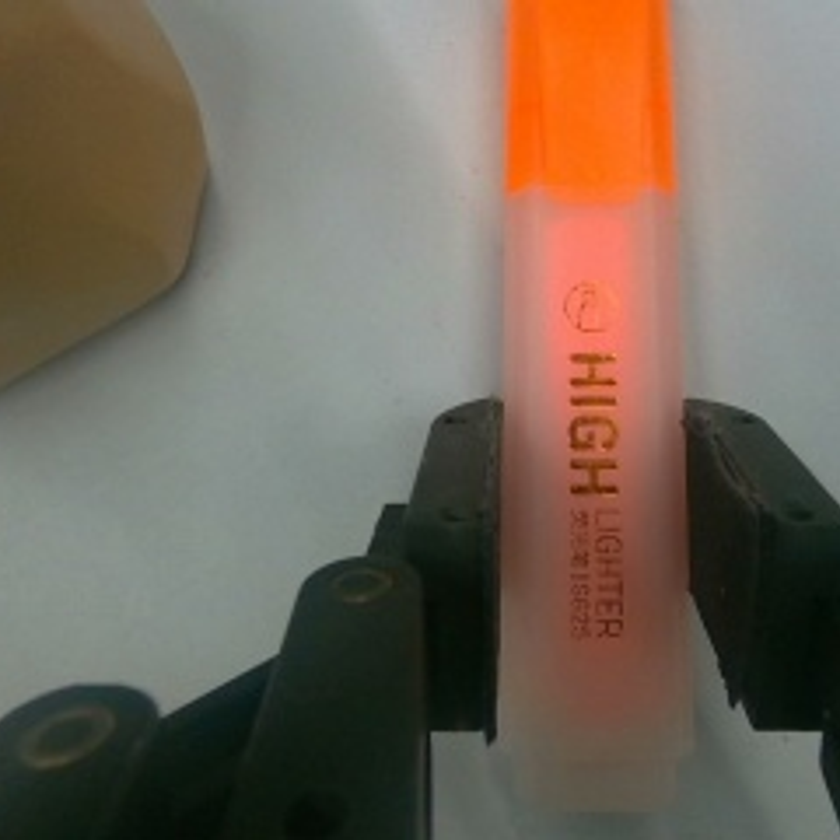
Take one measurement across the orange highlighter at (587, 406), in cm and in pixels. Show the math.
True size ≈ 2.0 cm
Edge pixels: (505, 406), (680, 406)
Size in pixels = 680 - 505 = 175 px
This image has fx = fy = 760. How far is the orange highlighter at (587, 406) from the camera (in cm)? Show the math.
Distance from the camera = focal length * true size / size in pixels = 760 * 2.0 / 175 = 8.7 cm
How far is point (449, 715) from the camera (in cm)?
7.5
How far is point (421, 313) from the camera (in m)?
0.115
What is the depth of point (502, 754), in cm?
10.0
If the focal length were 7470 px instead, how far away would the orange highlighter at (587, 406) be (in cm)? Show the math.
Distance from the camera = focal length * true size / size in pixels = 7470 * 2.0 / 175 = 85.4 cm
